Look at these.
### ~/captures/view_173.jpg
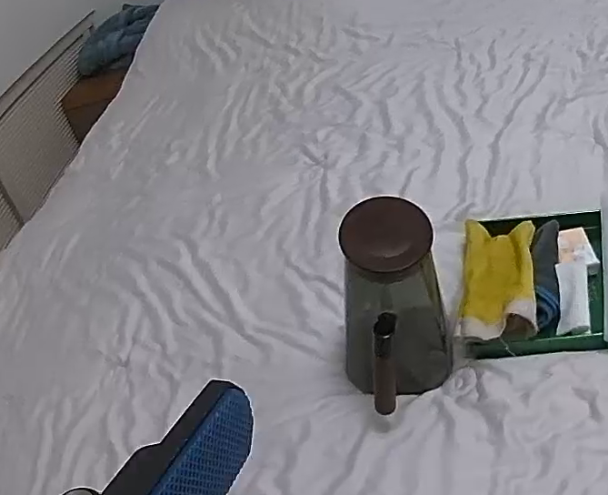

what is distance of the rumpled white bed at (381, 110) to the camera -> Its depth is about 1.07 meters.
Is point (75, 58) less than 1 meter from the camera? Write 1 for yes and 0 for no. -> 0
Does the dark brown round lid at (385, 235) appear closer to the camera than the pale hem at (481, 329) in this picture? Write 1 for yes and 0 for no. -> 1
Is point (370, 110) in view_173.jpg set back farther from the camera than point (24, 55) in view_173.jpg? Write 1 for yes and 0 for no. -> 0
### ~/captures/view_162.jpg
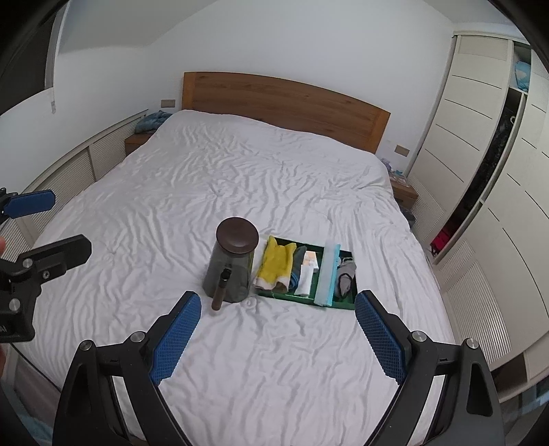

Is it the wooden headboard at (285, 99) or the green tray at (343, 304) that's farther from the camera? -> The wooden headboard is more distant.
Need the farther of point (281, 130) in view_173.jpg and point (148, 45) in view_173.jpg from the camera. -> The farther one is point (148, 45) in view_173.jpg.
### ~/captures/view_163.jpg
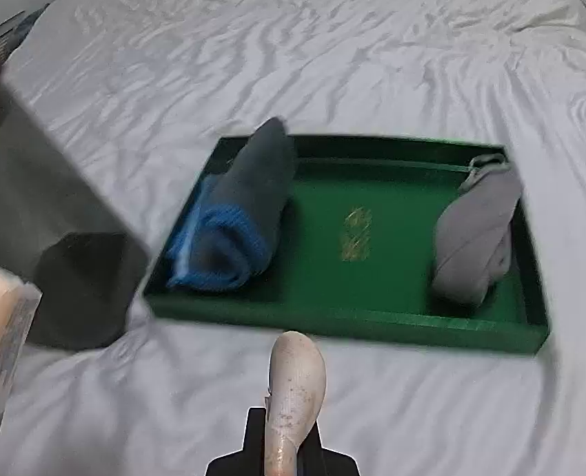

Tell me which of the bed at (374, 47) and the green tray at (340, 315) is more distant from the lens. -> The bed.
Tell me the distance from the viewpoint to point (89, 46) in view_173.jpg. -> Around 2.00 meters.
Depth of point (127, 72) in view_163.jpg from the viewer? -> It's about 0.70 meters away.
